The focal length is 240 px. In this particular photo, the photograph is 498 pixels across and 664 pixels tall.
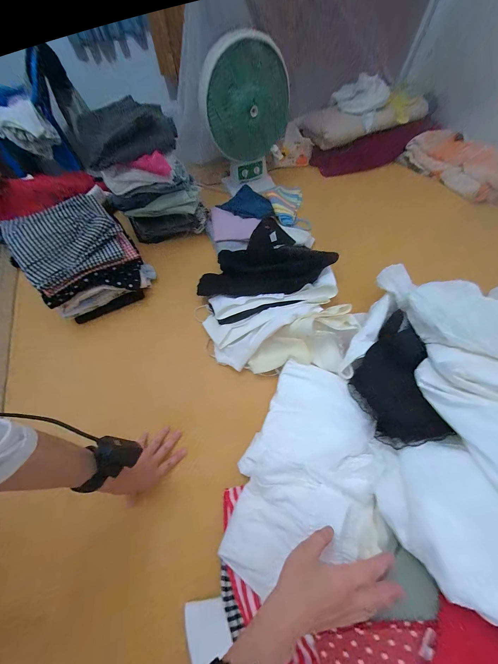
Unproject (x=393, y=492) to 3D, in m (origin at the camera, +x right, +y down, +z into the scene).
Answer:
(0.220, 0.245, 0.361)

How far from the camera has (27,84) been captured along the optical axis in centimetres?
108.3

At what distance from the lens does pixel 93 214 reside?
573 mm

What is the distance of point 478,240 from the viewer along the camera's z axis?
0.931 metres

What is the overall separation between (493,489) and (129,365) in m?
1.268

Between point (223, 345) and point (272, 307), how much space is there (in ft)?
0.505

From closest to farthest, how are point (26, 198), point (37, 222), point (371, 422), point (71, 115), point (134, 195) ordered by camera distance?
point (371, 422) → point (37, 222) → point (134, 195) → point (26, 198) → point (71, 115)

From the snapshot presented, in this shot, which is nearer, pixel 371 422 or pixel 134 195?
pixel 371 422

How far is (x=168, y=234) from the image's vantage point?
0.795 metres

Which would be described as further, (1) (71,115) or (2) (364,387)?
(1) (71,115)

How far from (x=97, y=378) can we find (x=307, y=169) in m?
1.415

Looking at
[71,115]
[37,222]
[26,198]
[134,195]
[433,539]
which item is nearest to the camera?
[433,539]

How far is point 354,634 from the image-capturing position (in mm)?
297

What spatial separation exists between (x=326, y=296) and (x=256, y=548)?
0.504m

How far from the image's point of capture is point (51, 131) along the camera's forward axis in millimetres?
1233

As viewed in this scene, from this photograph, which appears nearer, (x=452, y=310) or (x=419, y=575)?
(x=419, y=575)

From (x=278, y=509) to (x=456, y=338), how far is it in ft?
1.520

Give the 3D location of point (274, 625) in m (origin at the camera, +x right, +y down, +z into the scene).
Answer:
(0.026, 0.299, 0.240)

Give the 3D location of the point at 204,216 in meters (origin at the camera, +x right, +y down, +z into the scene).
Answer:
(-0.148, -0.384, 0.783)

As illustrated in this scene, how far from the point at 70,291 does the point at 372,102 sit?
125.7 cm

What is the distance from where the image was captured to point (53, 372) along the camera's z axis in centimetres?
118.6

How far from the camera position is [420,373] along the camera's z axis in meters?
0.405

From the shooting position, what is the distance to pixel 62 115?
45.63 inches
